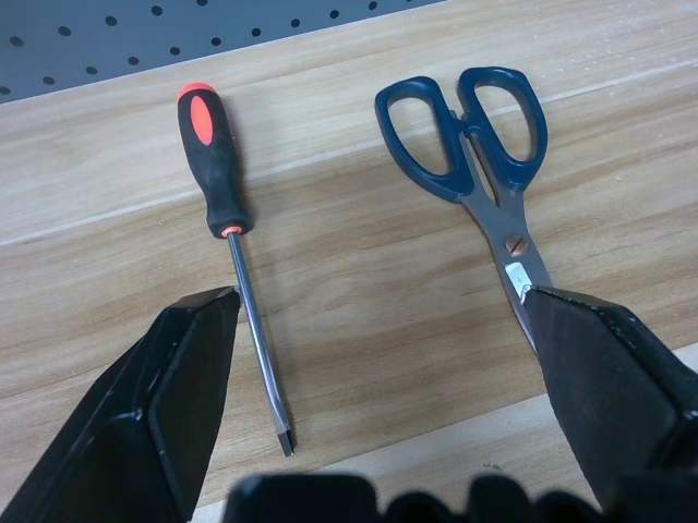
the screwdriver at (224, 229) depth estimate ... 178 mm
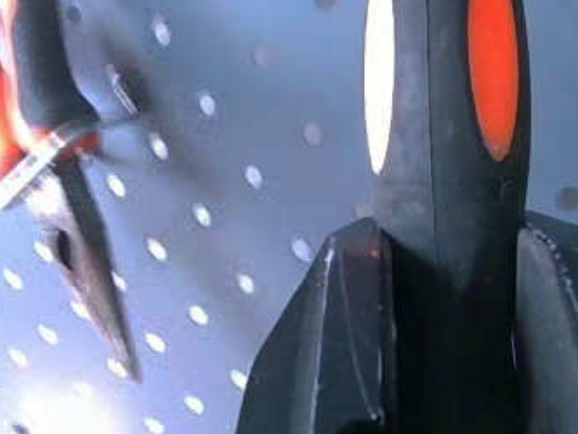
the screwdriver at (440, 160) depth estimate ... 86 mm
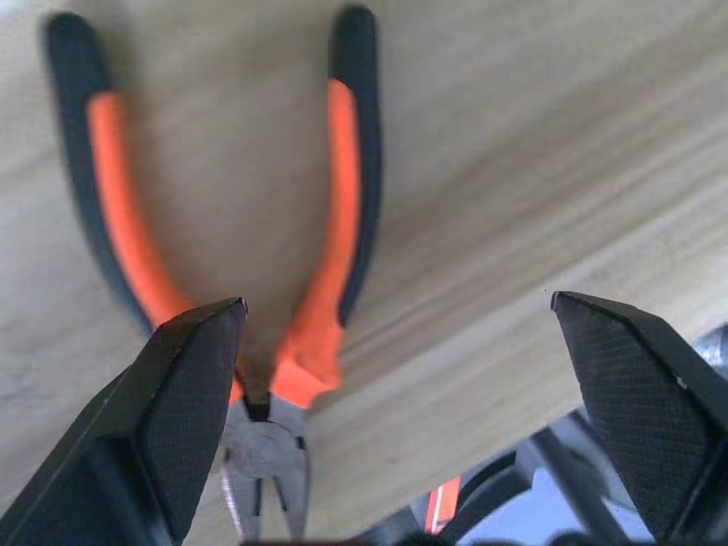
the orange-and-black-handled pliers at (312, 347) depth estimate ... 118 mm
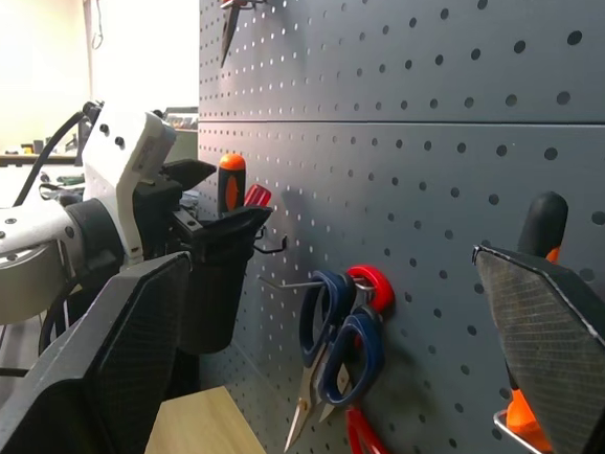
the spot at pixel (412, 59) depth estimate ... 247 mm
